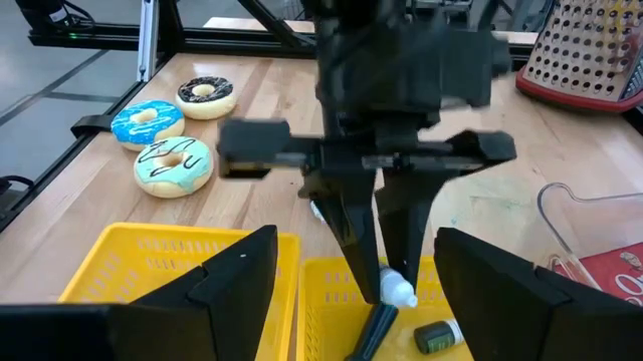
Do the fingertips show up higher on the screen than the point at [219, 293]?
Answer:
yes
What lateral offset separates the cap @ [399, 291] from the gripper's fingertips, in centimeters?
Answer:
2.9 cm right
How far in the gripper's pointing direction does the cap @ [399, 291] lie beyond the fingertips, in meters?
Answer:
about 0.044 m
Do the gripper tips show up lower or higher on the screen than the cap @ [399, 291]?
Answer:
higher
